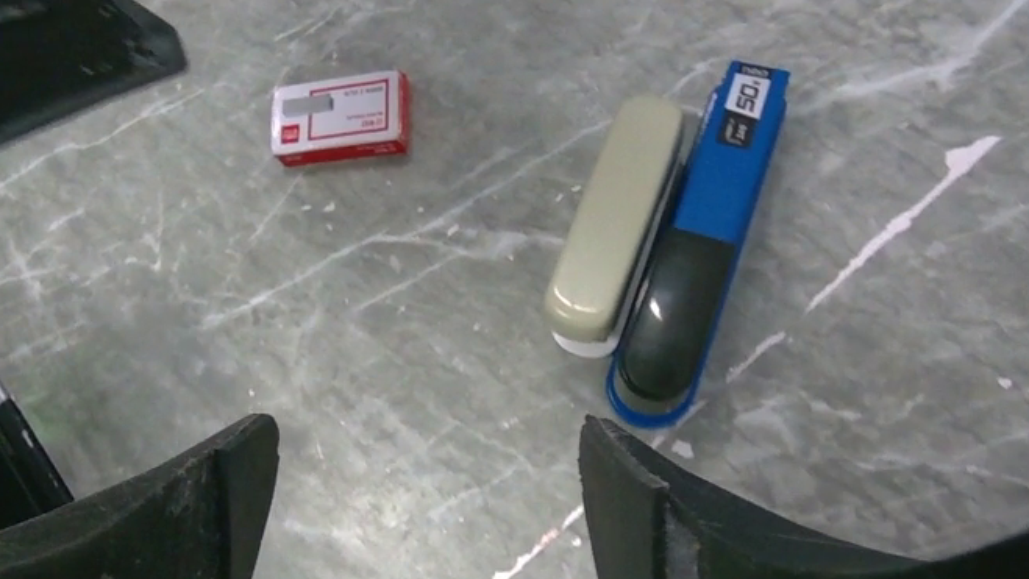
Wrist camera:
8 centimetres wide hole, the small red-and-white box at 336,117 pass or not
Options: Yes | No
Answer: Yes
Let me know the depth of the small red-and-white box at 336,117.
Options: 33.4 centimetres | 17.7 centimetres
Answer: 33.4 centimetres
